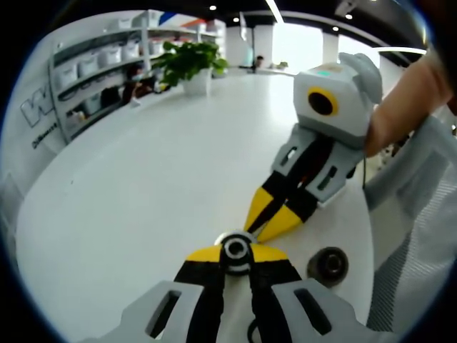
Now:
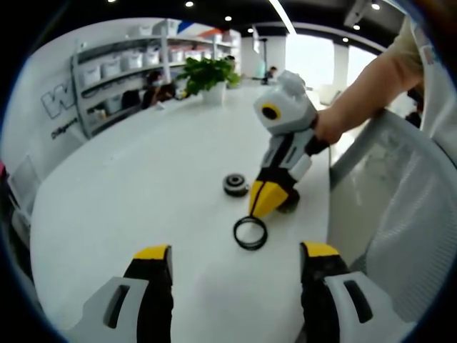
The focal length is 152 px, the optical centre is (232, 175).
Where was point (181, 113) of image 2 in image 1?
[158, 109]
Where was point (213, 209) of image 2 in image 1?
hidden
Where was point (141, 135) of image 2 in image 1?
[108, 142]
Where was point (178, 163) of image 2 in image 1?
[144, 193]
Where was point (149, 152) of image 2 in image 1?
[111, 171]
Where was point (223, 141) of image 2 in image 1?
[211, 148]
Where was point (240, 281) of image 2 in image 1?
out of view
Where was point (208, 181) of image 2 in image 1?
[191, 235]
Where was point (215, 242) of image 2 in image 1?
out of view
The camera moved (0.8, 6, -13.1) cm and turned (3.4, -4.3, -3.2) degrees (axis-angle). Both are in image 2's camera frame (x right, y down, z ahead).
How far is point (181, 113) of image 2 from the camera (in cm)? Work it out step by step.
Match in image 1: (158, 109)
Lens distortion: too large to triangulate
Estimated depth ≈ 69.2 cm
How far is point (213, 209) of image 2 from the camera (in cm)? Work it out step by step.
Match in image 1: hidden, so can't triangulate
Estimated depth ≈ 23.1 cm
